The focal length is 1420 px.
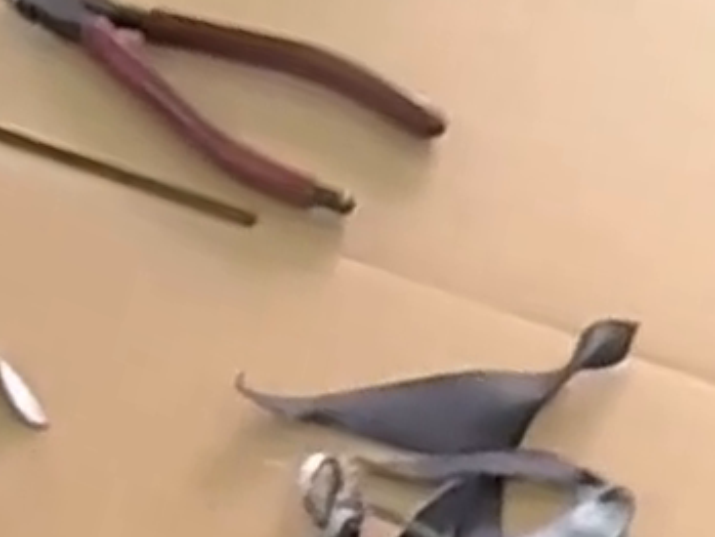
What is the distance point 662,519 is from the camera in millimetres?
328

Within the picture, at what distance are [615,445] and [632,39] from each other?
15.1cm

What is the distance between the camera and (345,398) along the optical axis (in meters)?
0.35

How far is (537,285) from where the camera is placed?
1.241 ft

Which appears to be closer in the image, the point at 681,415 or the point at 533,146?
the point at 681,415

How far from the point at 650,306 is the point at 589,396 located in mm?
36

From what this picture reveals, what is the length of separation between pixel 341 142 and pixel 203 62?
0.177 ft

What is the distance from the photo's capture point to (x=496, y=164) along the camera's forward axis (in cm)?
40.7

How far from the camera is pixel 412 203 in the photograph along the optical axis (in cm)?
39.7

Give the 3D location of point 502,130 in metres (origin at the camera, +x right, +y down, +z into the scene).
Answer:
(0.042, -0.040, 0.416)

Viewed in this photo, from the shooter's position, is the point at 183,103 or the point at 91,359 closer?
the point at 91,359

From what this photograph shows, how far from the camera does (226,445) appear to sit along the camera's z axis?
1.116 ft

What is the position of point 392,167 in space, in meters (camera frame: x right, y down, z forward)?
(0.010, -0.029, 0.407)

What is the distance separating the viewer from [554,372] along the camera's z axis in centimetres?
35.5

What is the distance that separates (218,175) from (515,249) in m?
0.09

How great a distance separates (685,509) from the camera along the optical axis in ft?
1.08

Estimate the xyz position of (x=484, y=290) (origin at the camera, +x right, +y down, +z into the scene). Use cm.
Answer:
(3.3, 0.6, 37.6)

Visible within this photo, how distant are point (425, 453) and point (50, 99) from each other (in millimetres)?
165

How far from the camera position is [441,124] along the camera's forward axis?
41.1cm

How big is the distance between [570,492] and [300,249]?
0.10 meters
